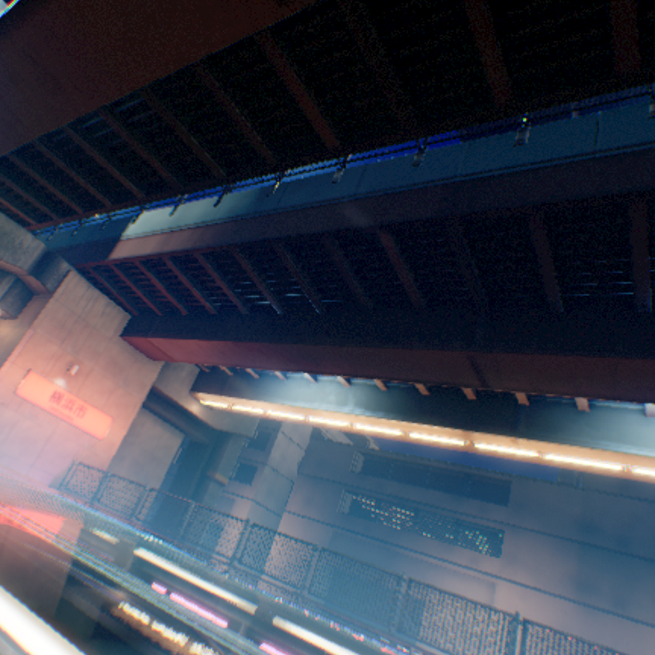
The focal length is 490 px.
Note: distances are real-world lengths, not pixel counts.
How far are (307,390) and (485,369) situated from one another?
10158 mm

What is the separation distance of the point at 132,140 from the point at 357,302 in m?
8.13

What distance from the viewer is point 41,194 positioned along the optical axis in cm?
1672

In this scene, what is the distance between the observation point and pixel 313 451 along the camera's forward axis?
130 feet

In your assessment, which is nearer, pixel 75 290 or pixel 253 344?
pixel 253 344

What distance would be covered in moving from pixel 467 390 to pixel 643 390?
6.29 meters

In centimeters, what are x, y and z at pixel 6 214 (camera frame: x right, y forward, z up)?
(-1316, 1880, 463)

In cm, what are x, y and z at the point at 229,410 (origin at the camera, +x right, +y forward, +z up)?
(-543, 2639, -451)

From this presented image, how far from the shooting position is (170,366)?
24770mm

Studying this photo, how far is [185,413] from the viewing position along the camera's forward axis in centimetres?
2687

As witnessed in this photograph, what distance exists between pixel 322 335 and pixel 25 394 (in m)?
12.2

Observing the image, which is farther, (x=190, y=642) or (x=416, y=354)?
(x=416, y=354)

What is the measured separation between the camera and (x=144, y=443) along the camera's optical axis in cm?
2652

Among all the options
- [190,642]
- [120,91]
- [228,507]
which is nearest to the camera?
[190,642]

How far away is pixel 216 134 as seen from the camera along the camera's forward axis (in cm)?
1143

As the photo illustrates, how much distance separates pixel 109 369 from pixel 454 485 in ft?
78.8

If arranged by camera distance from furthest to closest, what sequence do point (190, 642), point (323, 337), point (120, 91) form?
point (323, 337), point (120, 91), point (190, 642)

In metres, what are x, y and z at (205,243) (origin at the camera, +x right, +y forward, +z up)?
(-4.11, 15.86, 2.82)

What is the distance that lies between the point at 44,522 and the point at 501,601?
25.6 metres

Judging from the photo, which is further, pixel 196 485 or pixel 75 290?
pixel 196 485

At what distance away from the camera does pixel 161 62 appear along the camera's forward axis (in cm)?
806

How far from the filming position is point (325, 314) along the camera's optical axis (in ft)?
53.5

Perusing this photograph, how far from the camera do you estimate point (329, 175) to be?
14.5m
